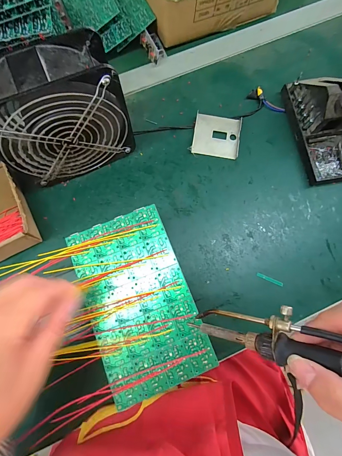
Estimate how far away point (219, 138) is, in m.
0.366
